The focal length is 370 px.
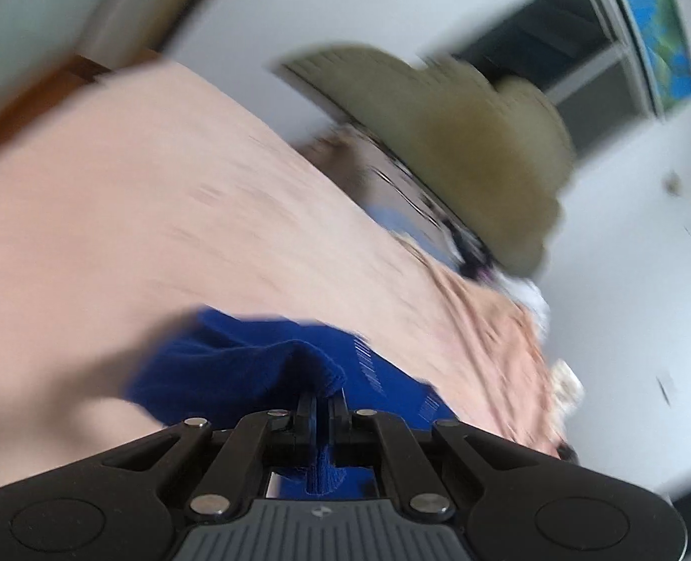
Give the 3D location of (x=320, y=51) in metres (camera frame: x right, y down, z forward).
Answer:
(-0.078, -0.841, 1.191)

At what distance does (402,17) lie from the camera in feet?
3.763

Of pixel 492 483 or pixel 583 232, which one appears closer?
pixel 492 483

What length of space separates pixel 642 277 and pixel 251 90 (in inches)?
96.80

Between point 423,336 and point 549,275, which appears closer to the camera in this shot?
point 423,336

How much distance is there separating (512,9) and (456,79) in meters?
0.454

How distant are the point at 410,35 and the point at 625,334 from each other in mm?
2046

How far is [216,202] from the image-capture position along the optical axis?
46.0 cm

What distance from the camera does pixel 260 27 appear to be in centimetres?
110.5

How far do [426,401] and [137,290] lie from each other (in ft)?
1.555

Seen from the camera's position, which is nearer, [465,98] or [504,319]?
[504,319]

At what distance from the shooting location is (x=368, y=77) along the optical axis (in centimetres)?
129.1

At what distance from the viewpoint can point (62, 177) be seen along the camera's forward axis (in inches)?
11.36

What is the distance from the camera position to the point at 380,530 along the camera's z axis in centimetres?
5.2

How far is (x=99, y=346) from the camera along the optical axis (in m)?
0.250

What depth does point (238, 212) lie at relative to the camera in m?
0.484

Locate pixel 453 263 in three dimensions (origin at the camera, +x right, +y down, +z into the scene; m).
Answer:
(0.400, -0.066, 1.349)
